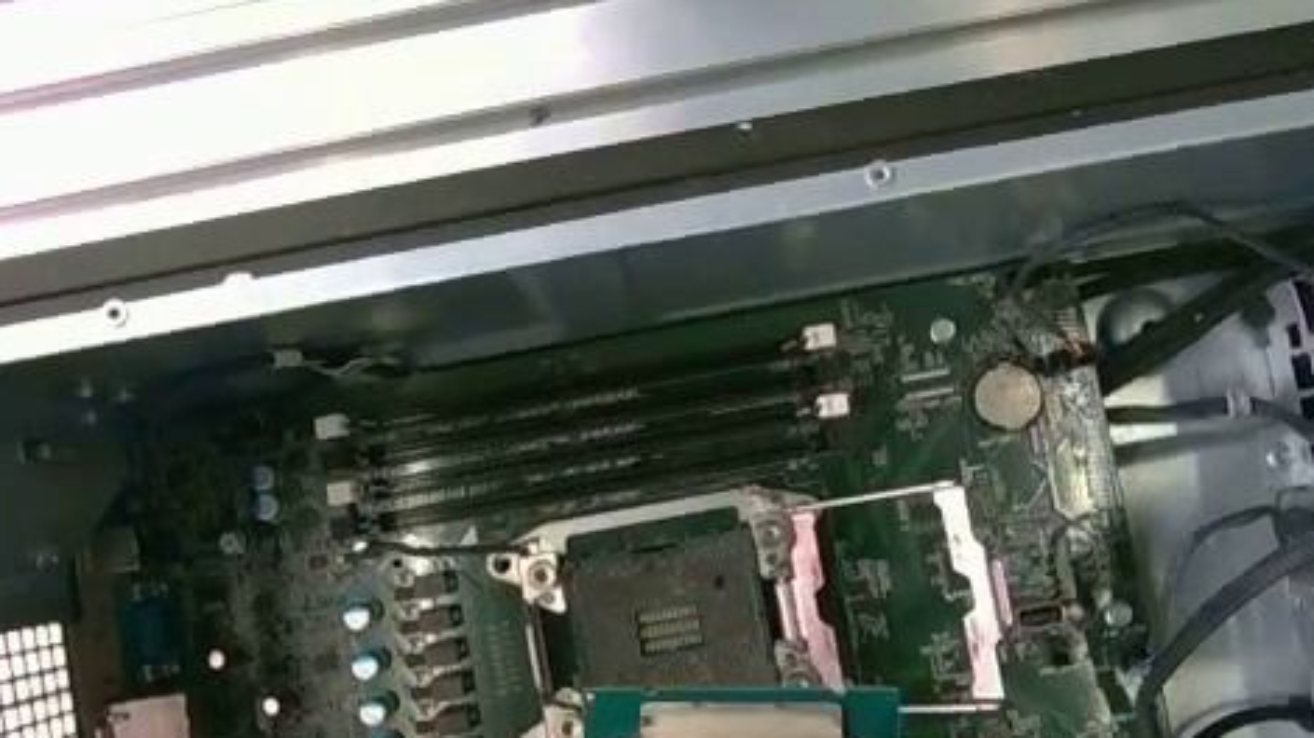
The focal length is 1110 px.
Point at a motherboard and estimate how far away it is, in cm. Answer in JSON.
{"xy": [390, 571], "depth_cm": 34.0}
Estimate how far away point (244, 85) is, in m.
0.38
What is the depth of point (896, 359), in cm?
34.2
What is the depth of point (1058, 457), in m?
0.34
